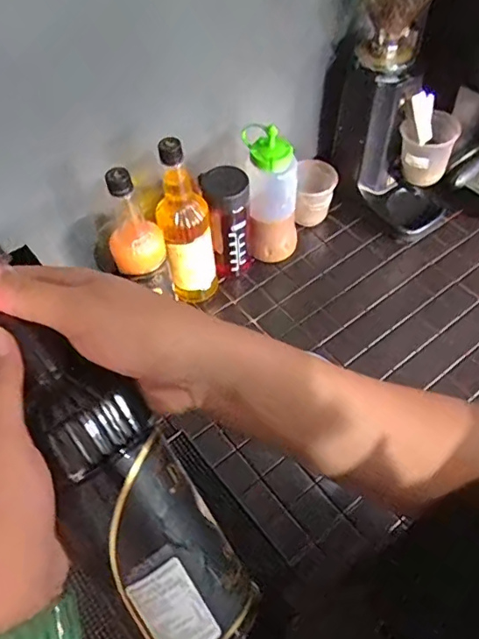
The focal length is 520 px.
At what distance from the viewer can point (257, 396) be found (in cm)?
27.9

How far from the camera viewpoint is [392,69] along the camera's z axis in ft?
2.574

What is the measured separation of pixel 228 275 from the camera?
881 mm

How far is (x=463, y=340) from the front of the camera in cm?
78.9

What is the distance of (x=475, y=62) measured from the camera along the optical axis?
0.820 meters

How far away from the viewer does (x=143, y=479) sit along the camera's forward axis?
0.846 ft

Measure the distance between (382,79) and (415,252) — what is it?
0.287 metres

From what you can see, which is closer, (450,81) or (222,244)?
(222,244)

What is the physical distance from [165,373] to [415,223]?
757mm

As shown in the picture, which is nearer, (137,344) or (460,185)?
(137,344)

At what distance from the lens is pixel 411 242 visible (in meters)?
0.907

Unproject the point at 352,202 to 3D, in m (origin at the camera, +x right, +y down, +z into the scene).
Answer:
(0.203, -0.211, 0.936)

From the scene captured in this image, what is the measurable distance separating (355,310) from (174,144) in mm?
393

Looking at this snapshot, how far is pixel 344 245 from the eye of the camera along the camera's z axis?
0.931m

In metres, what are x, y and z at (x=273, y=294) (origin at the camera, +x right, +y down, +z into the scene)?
(0.058, -0.042, 0.880)

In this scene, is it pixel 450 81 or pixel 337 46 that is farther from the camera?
pixel 450 81

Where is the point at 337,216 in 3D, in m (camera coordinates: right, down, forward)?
(0.180, -0.190, 0.955)

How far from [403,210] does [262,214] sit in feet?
0.869

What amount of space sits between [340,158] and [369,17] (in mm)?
220

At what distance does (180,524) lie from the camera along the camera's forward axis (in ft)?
0.857

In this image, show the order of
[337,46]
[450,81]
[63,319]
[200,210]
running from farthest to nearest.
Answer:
[450,81], [337,46], [200,210], [63,319]

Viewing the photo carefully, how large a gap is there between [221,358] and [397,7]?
0.694 metres

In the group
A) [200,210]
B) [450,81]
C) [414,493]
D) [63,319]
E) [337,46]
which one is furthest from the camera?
[450,81]
